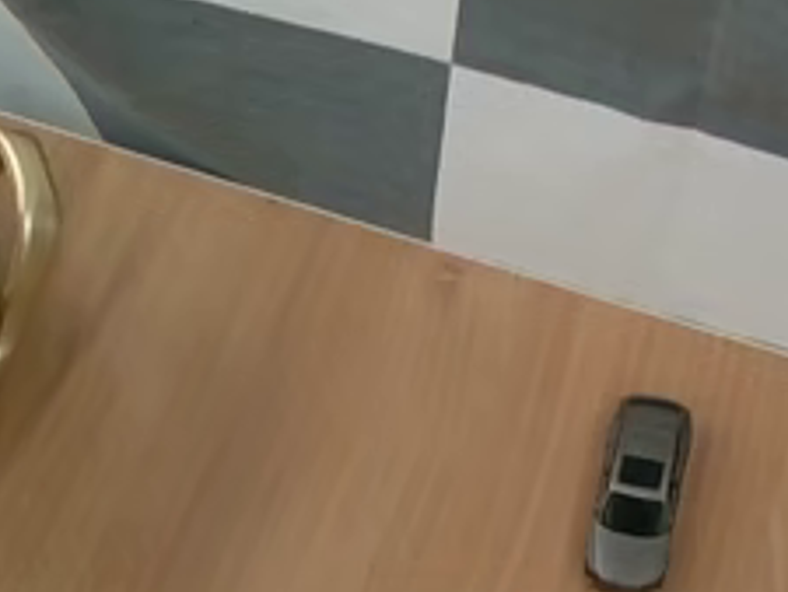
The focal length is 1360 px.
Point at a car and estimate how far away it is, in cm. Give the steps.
Pixel: (642, 471)
Edge pixels: (622, 591), (657, 398)
Apparent size = √((657 - 622)² + (591 - 398)²) = 196 px
Physical size ≈ 6.3 cm
Depth = focal length × physical size / apparent size = 1360 × 6.3 / 196 = 43.7 cm
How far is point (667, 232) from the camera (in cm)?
46.0
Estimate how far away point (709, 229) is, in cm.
45.6
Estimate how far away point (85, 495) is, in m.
0.435
